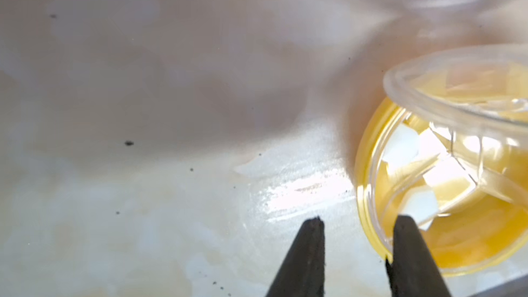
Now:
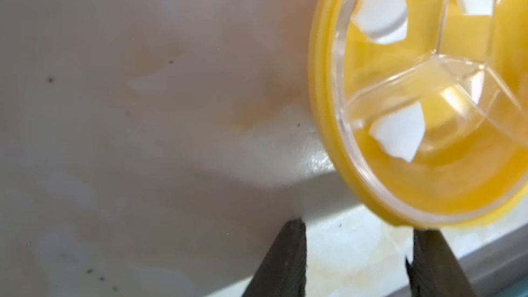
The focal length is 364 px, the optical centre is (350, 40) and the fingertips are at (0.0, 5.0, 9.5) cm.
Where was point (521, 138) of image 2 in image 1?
[521, 203]
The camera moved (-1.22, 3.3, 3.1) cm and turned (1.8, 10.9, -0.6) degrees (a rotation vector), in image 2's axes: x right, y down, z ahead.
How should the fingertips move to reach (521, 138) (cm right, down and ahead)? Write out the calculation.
Match in image 1: (521, 203)
Lens distortion: small
Without the rotation = (521, 203) rotated by (-1.8, -10.9, 0.6) degrees = (443, 207)
Disparity in x = 443 - 521 = -78 px
Pixels from centre = 443 - 350 = 93 px
Depth = (focal length * move right - pixels from centre * move ahead) / disparity = (364 * (-1.22) - 93 * 3.1) / (-78) = (-444.08 - 288.3) / (-78) = -732.38 / (-78) = 9.4 cm
Right of the camera = (x - centre x) * depth / focal length = (521 - 350) * 9.4 / 364 = 4.4 cm
Down from the camera = (y - centre y) * depth / focal length = (138 - 40) * 9.4 / 364 = 2.5 cm
From the fingertips = (right, down, depth) - fingertips = (4.4, 2.5, 9.4) - (0.0, 5.0, 9.5) = (4.4, -2.5, -0.1) cm
Between the fingers? no
